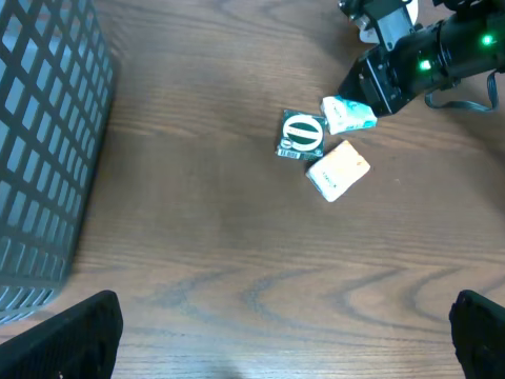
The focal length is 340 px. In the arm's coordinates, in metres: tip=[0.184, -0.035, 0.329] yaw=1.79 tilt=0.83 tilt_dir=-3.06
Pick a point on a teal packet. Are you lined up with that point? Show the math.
Teal packet: pixel (300, 146)
Where the gripper would land if lowered straight down: (240, 318)
Offset right in the picture: about 0.069 m
Offset up in the picture: about 0.223 m
Picture right, in the arm's axes = (cos(yaw), sin(yaw)) = (cos(1.79), sin(1.79)) = (-0.217, 0.976)
Picture up, in the arm's axes = (-sin(yaw), cos(yaw)) = (-0.976, -0.217)
Move = offset right * picture right + offset up * picture up = 0.069 * (-0.217, 0.976) + 0.223 * (-0.976, -0.217) = (-0.233, 0.019) m
New position = tip + move = (0.184, -0.035) + (-0.233, 0.019) = (-0.049, -0.016) m
Distance to move = sqrt((-0.233)^2 + 0.019^2) = 0.234 m
Lined up (within 0.02 m)? 0.234 >= 0.02, so no
